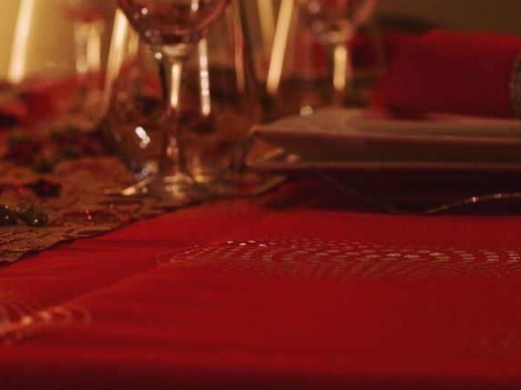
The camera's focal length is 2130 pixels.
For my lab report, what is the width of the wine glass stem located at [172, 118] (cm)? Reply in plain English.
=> I'd estimate 0.8 centimetres.
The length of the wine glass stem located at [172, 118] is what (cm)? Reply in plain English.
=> It comes to about 6.0 centimetres.
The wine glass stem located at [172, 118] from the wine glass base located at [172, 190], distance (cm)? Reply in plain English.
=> It comes to 4.7 centimetres.
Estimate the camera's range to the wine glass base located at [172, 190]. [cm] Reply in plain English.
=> Its depth is about 103.6 centimetres.
